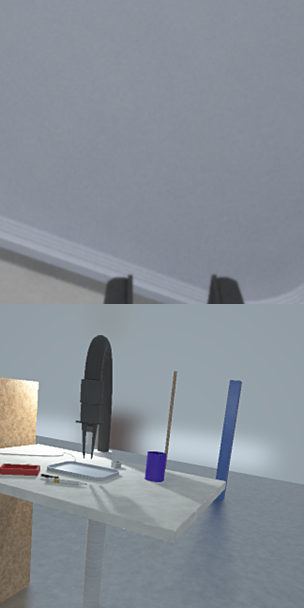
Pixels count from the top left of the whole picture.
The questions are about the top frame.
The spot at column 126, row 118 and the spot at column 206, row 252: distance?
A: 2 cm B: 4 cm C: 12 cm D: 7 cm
D
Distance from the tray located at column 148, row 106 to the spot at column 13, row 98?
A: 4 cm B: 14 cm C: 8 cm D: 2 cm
A
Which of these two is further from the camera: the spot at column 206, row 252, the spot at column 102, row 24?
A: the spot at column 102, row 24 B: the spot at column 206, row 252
B
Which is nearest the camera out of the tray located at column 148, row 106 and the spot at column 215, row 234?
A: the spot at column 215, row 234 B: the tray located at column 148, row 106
B
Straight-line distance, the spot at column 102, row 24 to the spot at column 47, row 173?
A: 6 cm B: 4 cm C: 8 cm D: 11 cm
A
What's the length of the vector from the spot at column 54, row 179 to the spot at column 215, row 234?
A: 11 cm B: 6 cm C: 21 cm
B
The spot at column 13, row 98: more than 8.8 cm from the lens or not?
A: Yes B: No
A
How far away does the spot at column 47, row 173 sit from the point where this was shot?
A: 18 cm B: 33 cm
A
